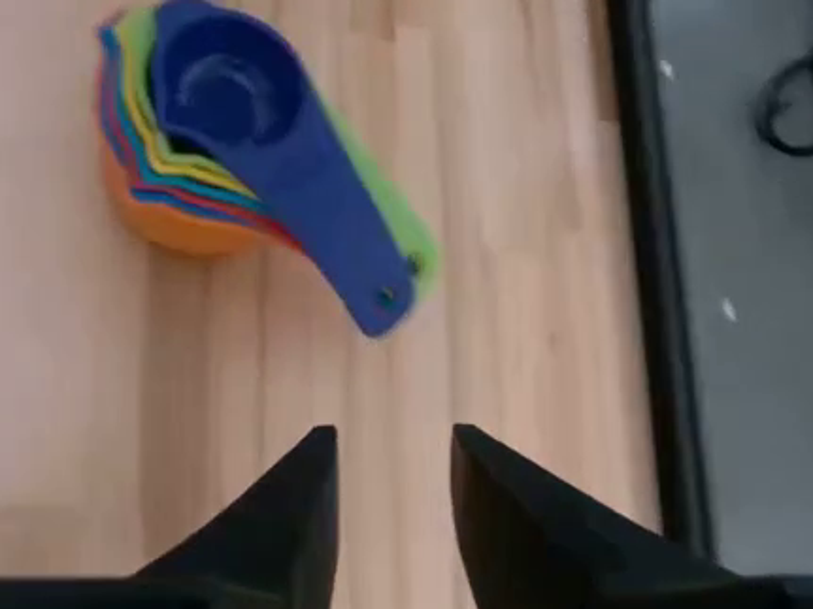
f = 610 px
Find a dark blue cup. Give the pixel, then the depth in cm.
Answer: x=215, y=85, 21.6 centimetres
